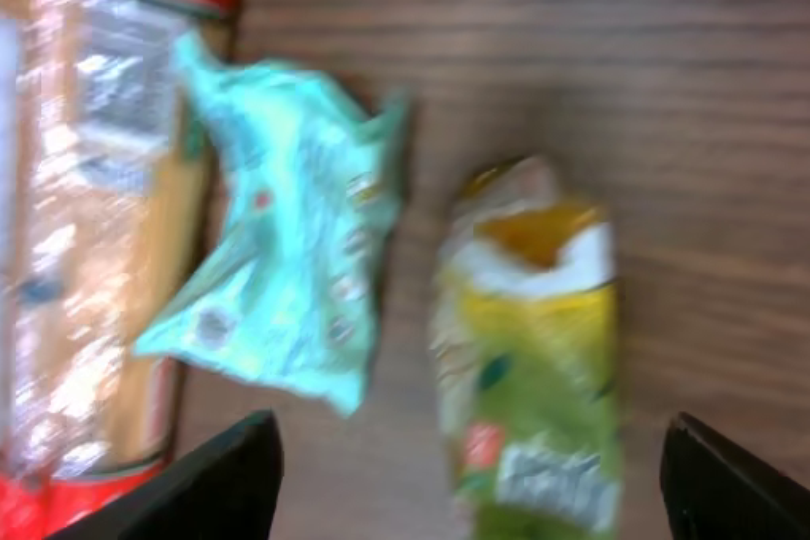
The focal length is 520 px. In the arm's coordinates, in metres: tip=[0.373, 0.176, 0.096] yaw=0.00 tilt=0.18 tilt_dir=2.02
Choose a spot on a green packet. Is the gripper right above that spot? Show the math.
Green packet: at (270, 320)
Spot straight below the gripper: (484, 318)
Error right in the image ≈ -0.074 m
Error up in the image ≈ -0.011 m
Image right, in the arm's axes = (cos(yaw), sin(yaw)) = (cos(0.00), sin(0.00)) = (1.000, 0.000)
Image up, in the arm's axes = (-sin(yaw), cos(yaw)) = (0.000, 1.000)
Move = error right × image right + error up × image up = -0.074 × (1.000, 0.000) + (-0.011) × (0.000, 1.000) = (-0.074, -0.011) m
Target = tip + move = (0.373, 0.176) + (-0.074, -0.011) = (0.299, 0.165) m
Length of the move = √((-0.074)² + (-0.011)²) = 0.075 m
Lined up (within 0.02 m)? 0.075 ≥ 0.02, so no
